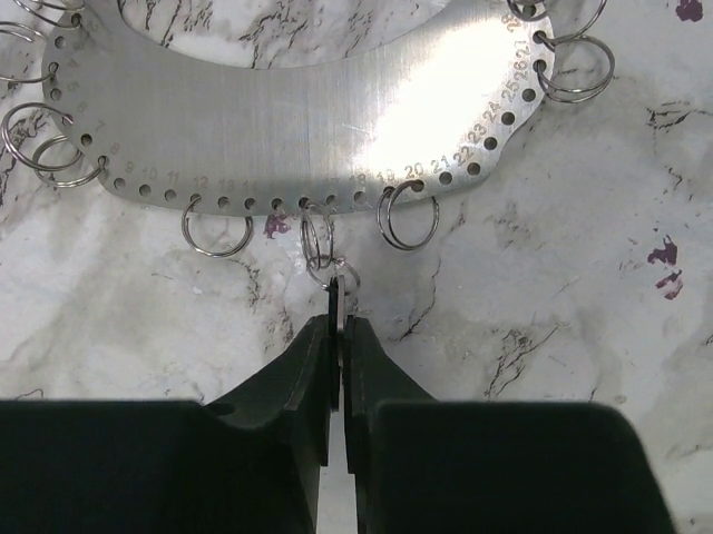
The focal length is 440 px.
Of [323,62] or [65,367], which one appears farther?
[65,367]

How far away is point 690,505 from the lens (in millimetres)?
161

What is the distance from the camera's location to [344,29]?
0.477 feet

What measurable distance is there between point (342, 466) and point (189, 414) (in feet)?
0.469

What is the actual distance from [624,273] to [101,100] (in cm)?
19.4

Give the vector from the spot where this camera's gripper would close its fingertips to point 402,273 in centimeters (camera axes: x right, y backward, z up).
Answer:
(2.2, -0.7, 1.9)

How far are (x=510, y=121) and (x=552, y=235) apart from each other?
4.1cm

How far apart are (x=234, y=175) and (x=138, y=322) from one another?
0.068 metres

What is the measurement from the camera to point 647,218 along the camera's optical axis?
0.148 meters

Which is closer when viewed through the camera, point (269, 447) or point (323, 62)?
point (269, 447)

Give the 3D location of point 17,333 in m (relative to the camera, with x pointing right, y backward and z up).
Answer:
(-0.135, -0.169, -0.024)

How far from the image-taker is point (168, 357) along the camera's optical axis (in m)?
0.167

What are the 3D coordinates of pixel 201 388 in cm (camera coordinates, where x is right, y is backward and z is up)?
(-6.1, -16.8, -4.5)

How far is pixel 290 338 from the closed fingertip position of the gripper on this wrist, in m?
0.024

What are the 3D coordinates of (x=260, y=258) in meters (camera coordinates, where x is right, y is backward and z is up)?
(-0.036, -0.159, 0.005)

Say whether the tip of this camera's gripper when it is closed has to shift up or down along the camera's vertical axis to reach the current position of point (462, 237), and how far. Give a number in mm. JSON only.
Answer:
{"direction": "up", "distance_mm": 31}

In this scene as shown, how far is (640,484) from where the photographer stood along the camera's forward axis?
3.0 cm

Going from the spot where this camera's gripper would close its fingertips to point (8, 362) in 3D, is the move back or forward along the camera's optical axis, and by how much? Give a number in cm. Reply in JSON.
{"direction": "forward", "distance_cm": 2.2}

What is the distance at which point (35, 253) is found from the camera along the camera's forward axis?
0.164 m

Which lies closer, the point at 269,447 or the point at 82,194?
the point at 269,447

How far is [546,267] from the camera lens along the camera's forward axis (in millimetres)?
152

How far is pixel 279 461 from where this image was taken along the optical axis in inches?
2.51

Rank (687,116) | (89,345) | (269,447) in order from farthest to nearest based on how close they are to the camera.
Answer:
(89,345) > (687,116) > (269,447)

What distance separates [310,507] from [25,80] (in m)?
0.172

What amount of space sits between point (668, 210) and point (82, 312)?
0.216m

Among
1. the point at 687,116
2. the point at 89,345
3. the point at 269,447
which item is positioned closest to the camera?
the point at 269,447

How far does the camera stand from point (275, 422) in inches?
2.57
